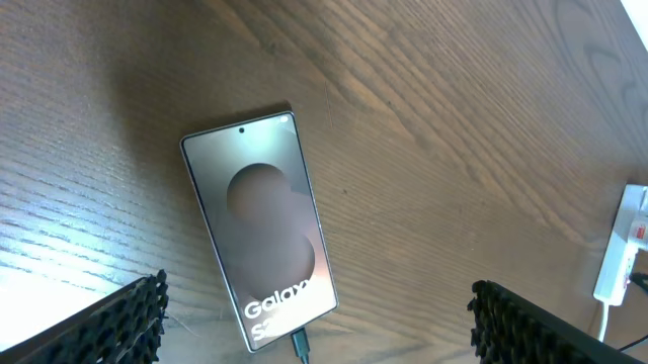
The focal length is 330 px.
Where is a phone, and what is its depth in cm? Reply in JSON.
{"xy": [244, 157], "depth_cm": 21.8}
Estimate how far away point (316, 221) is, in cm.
25.2
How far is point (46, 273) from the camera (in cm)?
18.0
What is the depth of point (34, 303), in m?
0.179
